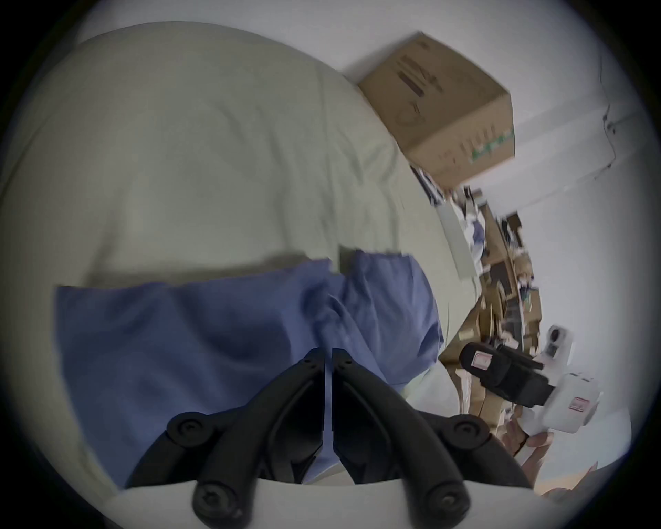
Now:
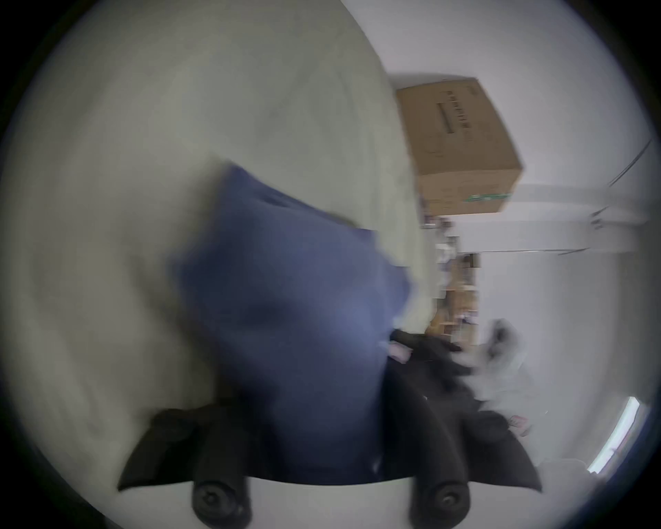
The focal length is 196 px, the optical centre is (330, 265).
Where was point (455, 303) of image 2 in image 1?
[513, 272]
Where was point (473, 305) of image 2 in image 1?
[528, 268]
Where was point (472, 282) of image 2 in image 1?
[521, 244]
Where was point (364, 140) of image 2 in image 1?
[256, 144]
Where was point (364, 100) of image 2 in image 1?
[267, 104]
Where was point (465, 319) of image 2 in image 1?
[527, 286]
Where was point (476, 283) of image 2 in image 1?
[523, 244]
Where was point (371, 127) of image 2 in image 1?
[277, 125]
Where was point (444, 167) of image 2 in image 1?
[429, 131]
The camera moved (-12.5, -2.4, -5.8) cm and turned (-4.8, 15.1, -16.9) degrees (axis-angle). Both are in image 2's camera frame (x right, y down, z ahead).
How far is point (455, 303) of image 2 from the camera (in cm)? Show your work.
Same point in image 1: (513, 272)
Lens distortion: too large to triangulate
Depth ≈ 218.2 cm
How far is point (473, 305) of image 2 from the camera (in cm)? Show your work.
Same point in image 1: (528, 268)
Lens distortion: too large to triangulate
Depth ≈ 237.5 cm
